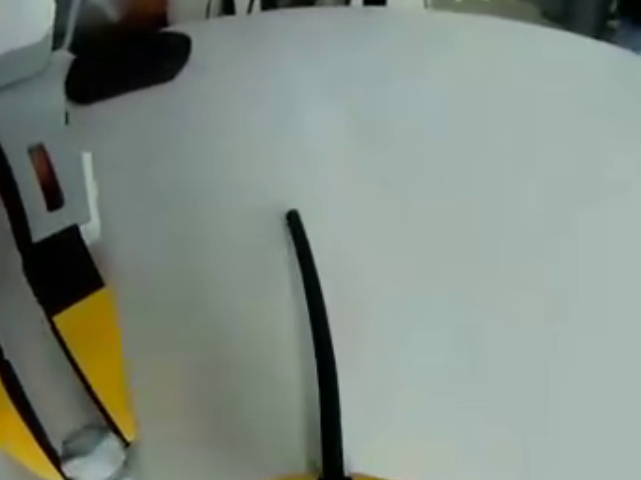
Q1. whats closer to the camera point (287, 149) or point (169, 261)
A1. point (169, 261)

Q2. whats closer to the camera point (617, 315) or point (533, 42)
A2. point (617, 315)

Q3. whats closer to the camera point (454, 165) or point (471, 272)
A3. point (471, 272)

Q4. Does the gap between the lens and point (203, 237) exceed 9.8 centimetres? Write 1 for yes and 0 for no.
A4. 1

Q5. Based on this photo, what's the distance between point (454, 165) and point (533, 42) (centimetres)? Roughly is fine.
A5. 27

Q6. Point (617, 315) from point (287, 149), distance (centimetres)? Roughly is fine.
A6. 19

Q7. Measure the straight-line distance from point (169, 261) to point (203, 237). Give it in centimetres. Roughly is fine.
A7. 2

